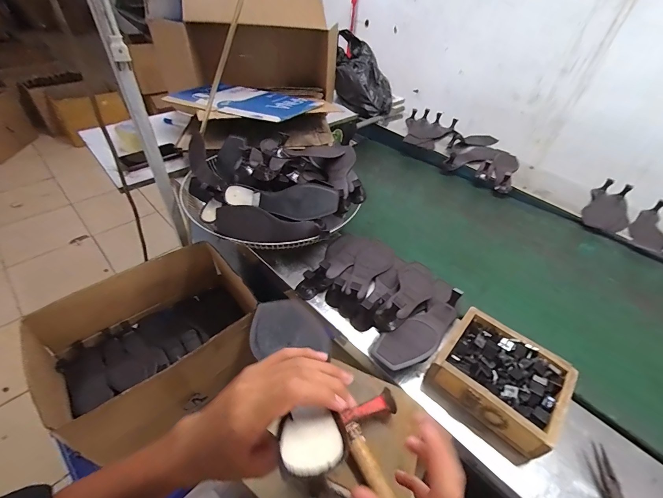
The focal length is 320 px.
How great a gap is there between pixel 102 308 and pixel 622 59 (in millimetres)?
2161

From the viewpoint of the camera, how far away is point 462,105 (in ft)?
6.176

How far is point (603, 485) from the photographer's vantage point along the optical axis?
17.00 inches

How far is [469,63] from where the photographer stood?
5.857 ft

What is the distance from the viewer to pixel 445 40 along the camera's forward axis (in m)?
1.814

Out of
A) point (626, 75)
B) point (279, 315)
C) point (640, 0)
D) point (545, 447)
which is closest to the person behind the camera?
point (279, 315)

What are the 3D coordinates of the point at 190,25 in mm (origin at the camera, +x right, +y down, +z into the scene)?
(-454, -717, 1013)

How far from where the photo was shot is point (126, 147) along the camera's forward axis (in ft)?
3.120

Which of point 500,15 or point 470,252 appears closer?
point 470,252

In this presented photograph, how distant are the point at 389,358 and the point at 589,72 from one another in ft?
5.751

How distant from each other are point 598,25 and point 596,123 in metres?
0.417

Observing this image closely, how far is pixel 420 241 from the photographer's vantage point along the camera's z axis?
81.7 centimetres

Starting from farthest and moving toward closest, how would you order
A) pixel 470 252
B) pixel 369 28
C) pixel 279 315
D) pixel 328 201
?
pixel 369 28
pixel 470 252
pixel 328 201
pixel 279 315

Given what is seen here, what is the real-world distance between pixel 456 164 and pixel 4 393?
1.894 meters

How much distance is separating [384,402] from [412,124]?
1.100 meters

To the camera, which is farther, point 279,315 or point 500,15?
point 500,15

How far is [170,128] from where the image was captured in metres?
1.141

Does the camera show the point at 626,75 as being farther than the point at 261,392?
Yes

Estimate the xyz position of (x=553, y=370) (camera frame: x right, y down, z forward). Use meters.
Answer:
(0.350, 0.192, 0.497)

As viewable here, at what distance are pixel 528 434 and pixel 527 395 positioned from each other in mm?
57

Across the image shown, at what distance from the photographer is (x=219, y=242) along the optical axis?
0.913m

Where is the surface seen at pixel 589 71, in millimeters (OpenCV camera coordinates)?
(1184, -817, 1448)

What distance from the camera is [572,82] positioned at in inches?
59.20
